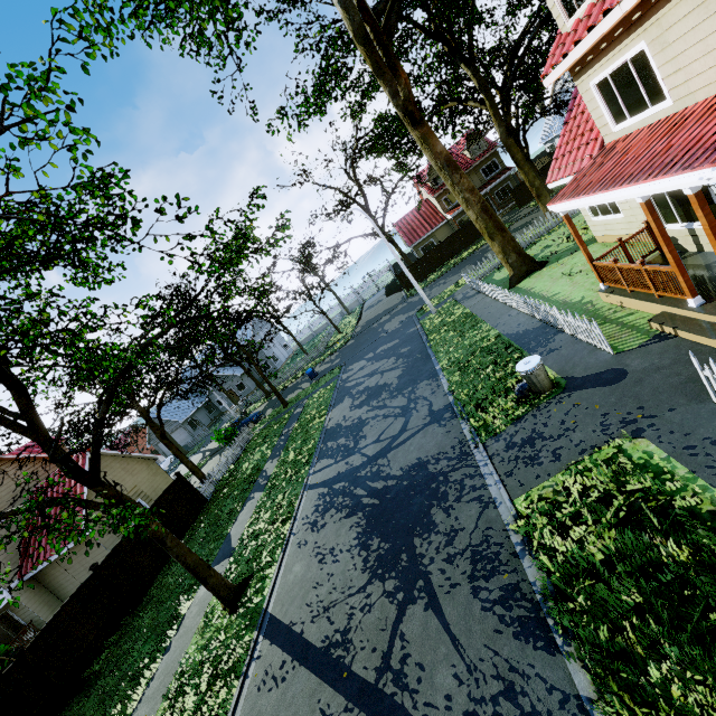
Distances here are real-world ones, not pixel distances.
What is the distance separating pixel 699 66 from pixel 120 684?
2062 centimetres

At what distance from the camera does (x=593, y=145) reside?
38.4 ft

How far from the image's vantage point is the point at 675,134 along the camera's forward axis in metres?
6.80

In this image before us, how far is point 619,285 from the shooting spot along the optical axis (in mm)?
10078

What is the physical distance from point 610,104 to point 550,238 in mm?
12177

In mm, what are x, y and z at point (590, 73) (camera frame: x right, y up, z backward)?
(5745, 7046, -8859)

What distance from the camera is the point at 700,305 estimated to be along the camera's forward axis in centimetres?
762

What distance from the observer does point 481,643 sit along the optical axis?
553 cm

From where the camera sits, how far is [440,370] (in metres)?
15.5

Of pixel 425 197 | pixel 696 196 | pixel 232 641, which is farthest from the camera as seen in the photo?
pixel 425 197

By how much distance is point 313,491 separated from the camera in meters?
13.6

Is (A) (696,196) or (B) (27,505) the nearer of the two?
(A) (696,196)

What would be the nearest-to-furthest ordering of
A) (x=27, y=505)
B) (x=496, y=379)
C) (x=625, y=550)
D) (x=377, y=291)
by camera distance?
1. (x=625, y=550)
2. (x=27, y=505)
3. (x=496, y=379)
4. (x=377, y=291)

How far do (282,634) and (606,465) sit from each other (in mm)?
8005

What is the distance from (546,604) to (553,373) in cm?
621

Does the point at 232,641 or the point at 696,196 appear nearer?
the point at 696,196

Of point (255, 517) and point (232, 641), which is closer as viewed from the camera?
point (232, 641)

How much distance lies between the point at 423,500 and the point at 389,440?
4.01 m

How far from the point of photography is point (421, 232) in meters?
43.1

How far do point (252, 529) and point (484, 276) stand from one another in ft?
64.1

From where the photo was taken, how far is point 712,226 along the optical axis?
6152 millimetres

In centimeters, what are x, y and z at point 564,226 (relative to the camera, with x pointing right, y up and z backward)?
(1189, 757, -2062)

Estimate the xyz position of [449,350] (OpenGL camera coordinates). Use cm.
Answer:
(423, 34, -1661)
